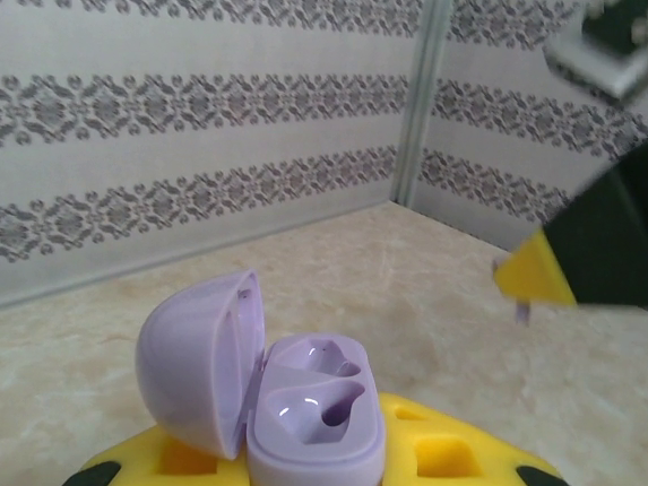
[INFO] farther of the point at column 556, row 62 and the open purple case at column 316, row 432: point at column 556, row 62
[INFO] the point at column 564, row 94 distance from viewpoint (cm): 69.4
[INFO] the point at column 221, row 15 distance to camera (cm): 56.3
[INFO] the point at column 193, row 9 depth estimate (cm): 53.7
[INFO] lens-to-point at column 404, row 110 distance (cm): 88.1
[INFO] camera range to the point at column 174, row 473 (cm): 6.4
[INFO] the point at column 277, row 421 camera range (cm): 6.4
